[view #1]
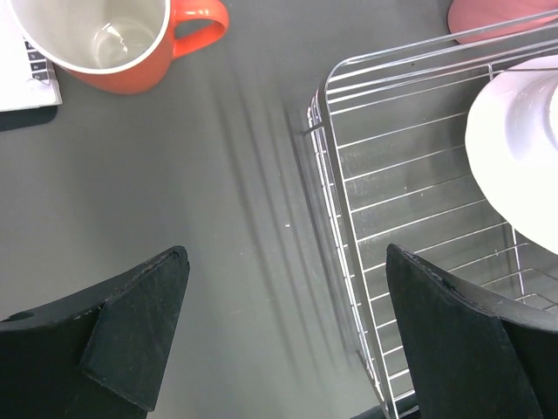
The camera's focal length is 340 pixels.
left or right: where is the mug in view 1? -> left
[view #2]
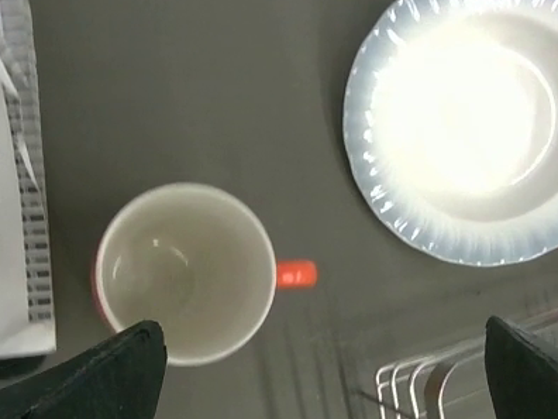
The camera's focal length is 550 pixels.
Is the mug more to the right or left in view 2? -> left
